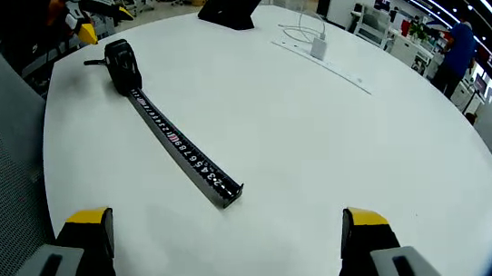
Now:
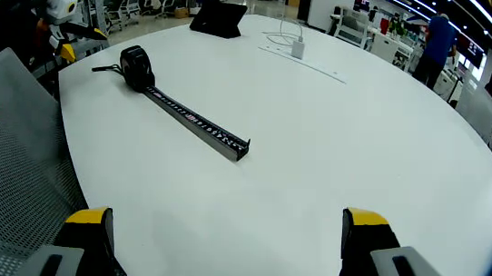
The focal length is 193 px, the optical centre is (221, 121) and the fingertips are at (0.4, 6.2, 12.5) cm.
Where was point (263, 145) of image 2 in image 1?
[262, 170]
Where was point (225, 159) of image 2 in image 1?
[210, 202]
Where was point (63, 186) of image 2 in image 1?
[31, 198]
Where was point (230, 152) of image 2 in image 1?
[215, 195]
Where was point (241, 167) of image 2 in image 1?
[229, 217]
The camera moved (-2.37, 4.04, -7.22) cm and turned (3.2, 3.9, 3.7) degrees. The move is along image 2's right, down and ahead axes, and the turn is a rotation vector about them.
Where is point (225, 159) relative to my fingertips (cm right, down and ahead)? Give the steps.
In image 1: (210, 202)
Lens distortion: small
With the camera's turn undone = (210, 202) rotated by (-3.2, -3.9, -3.7) degrees = (202, 216)
Disparity in y = 216 - 159 = 57 px
Pixels from centre = 216 - 121 = 95 px
Depth = (focal length * move down - pixels from centre * move ahead) / disparity = (193 * 4.04 - 95 * (-7.22)) / 57 = (779.72 - (-685.9)) / 57 = 1465.62 / 57 = 25.7 cm
Right of the camera = (x - centre x) * depth / focal length = (225 - 221) * 25.7 / 193 = 0.5 cm
Down from the camera = (y - centre y) * depth / focal length = (159 - 121) * 25.7 / 193 = 5.1 cm
Offset = (right, down, depth) - fingertips = (0.5, 5.1, 25.7) - (0.4, 6.2, 12.5) = (0.1, -1.1, 13.2) cm
Between the fingers? no
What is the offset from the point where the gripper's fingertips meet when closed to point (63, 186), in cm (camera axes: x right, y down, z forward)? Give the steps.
In image 1: (31, 198)
Lens distortion: too large to triangulate
Estimated depth ~ 19.7 cm
Right of the camera ~ -22.8 cm
Down from the camera ~ 9.4 cm
Offset = (right, down, depth) - fingertips = (-22.8, 9.4, 19.7) - (0.4, 6.2, 12.5) = (-23.2, 3.2, 7.2) cm
Between the fingers? no
